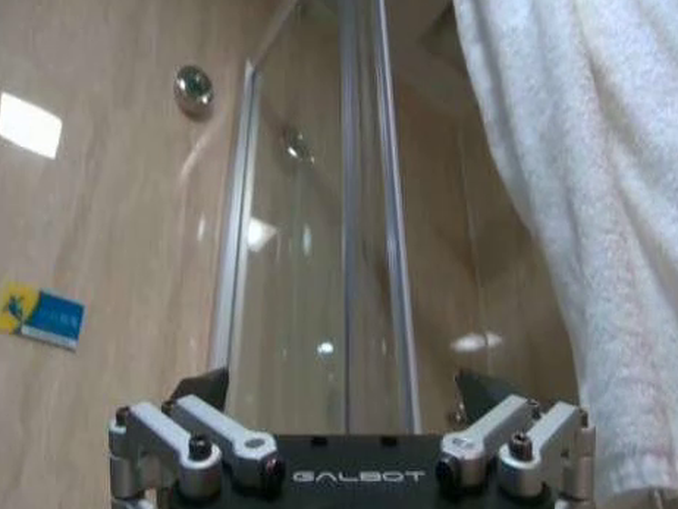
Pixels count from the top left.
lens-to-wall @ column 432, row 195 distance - 60.2 in
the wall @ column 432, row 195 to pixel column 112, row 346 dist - 40.5 in
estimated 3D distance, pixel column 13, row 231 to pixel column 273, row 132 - 21.6 in
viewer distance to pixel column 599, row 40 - 17.4 in
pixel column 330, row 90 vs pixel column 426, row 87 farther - Pixel column 426, row 87
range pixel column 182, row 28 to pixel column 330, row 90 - 19.7 in
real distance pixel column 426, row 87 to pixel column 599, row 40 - 49.3 in
